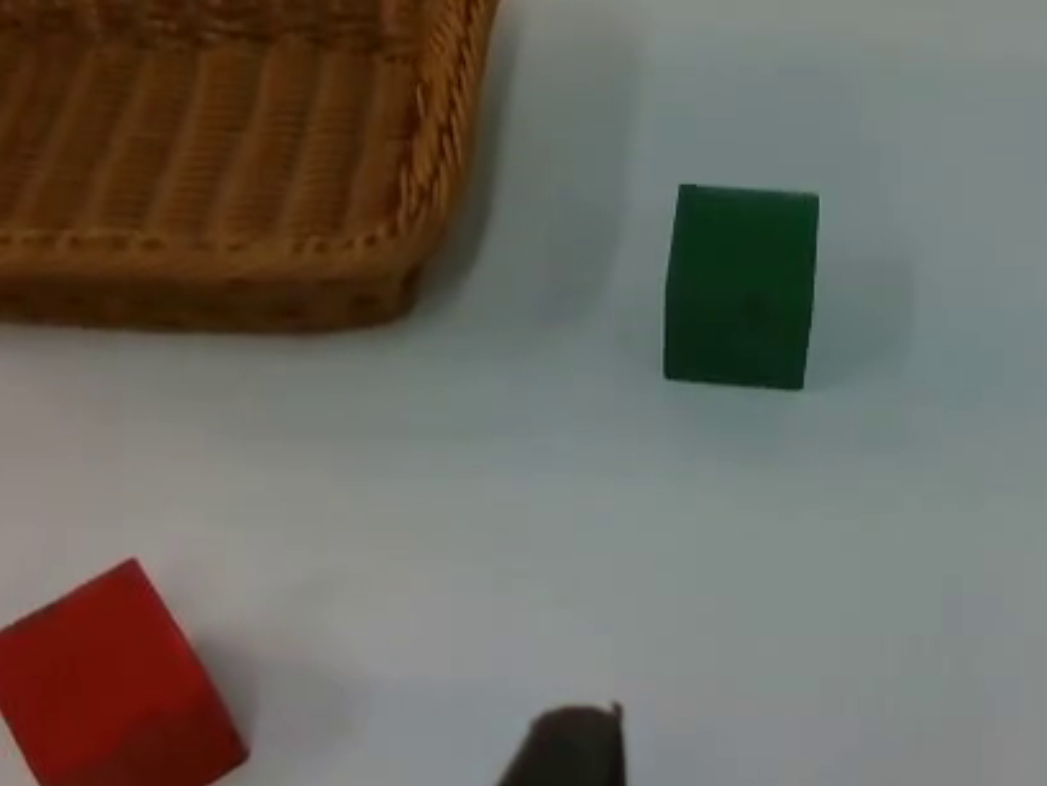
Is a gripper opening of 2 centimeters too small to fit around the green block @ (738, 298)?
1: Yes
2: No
1: Yes
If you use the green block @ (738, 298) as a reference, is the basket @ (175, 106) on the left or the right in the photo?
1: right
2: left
2: left
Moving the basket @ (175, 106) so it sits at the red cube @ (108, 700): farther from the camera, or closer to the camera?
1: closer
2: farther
1: closer
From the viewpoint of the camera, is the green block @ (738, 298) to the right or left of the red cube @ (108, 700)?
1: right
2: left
1: right
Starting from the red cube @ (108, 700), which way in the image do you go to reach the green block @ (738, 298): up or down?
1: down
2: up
2: up
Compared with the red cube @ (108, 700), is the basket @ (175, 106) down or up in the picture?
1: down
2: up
2: up
